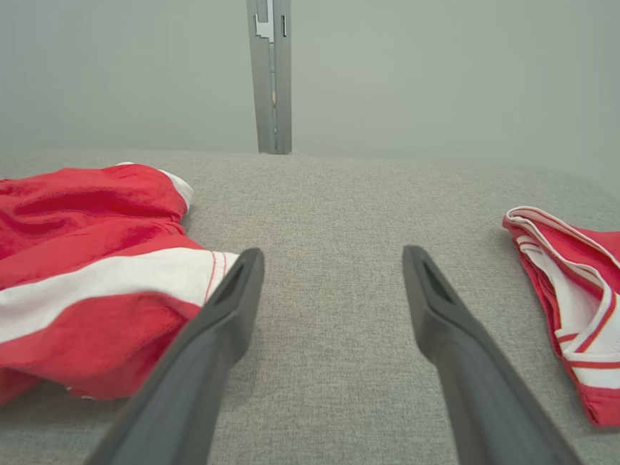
The depth of point (466, 225) minus the depth of point (219, 344) comes out to 24.0 cm.
The z-distance from the camera to point (219, 335) is 7.7 cm.
Of point (364, 126) and point (146, 210), the lower depth value goes to point (146, 210).
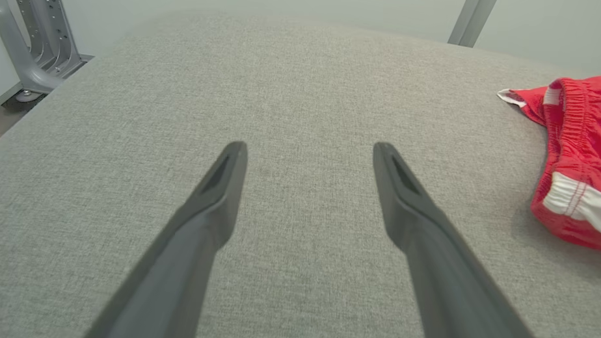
The z-distance from the camera to point (12, 148) is 22.6 cm.
Of point (203, 47) and point (246, 243), the lower depth value goes to point (246, 243).
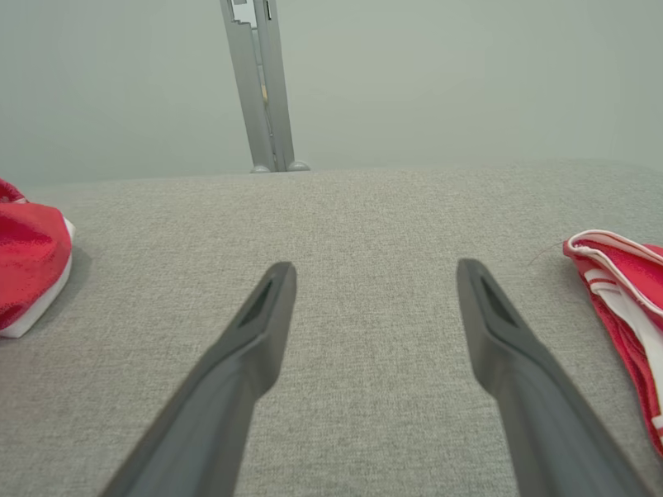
The z-distance from the camera to point (260, 454) is 17.5 cm.
Of point (511, 168) and point (374, 262), the lower depth value goes to point (374, 262).
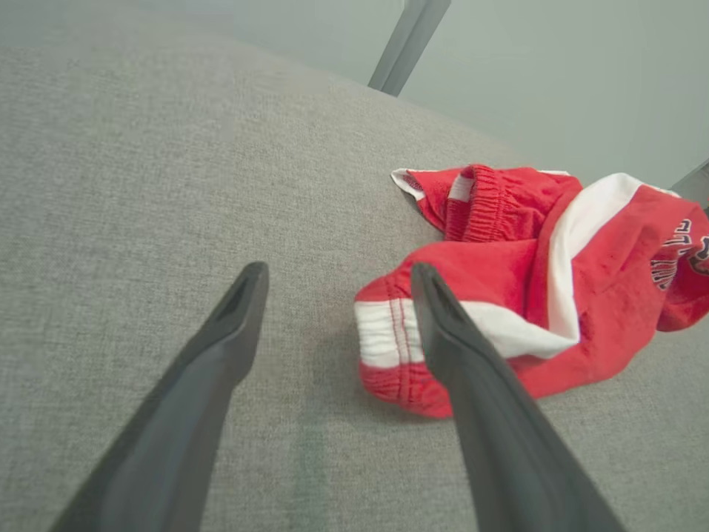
The z-distance from the camera to point (360, 230) is 21.4 cm.
Of point (524, 302) and point (270, 163), the lower depth value goes to point (524, 302).
